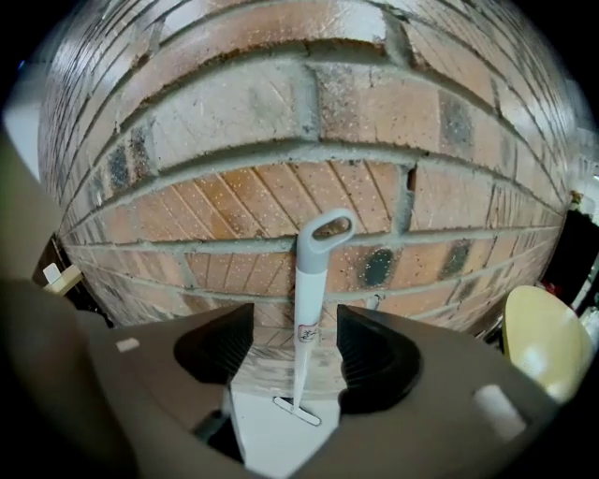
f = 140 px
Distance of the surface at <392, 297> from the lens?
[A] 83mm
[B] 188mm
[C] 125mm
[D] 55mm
C
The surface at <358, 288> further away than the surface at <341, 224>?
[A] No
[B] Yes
B
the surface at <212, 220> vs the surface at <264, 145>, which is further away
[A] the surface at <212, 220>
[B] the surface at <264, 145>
A
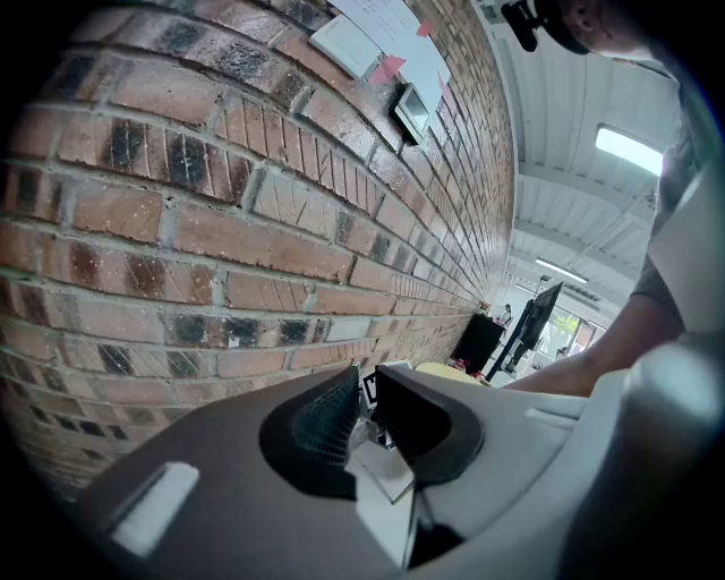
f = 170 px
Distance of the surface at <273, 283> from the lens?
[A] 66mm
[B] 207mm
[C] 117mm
B
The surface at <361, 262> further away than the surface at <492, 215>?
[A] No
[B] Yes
A
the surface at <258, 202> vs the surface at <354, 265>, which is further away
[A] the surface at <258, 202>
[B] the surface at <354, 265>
B
